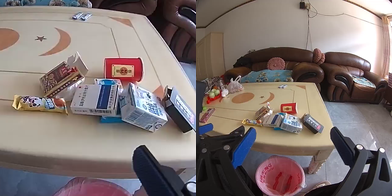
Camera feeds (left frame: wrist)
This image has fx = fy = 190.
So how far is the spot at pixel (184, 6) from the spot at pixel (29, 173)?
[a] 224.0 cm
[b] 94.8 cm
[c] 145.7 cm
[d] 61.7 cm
[c] 145.7 cm
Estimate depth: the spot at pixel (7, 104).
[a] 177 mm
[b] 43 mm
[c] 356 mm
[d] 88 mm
[c] 356 mm
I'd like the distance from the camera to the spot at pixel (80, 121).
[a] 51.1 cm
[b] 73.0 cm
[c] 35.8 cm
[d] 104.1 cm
[c] 35.8 cm
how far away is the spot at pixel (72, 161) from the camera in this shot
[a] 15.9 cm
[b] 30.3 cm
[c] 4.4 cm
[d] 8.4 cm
[b] 30.3 cm
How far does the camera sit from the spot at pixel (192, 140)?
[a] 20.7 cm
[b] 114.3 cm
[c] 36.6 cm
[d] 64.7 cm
[c] 36.6 cm
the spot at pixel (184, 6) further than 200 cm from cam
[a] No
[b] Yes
[a] No
